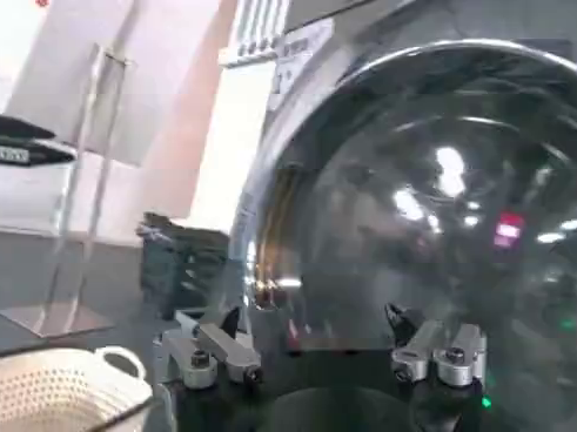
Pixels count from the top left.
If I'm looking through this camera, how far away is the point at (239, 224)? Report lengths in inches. 20
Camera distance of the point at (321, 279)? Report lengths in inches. 19
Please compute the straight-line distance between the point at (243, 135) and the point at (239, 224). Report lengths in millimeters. 1460
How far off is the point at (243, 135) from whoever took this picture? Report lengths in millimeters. 1913
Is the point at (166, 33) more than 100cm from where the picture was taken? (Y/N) Y.
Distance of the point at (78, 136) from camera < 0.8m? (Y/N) N.
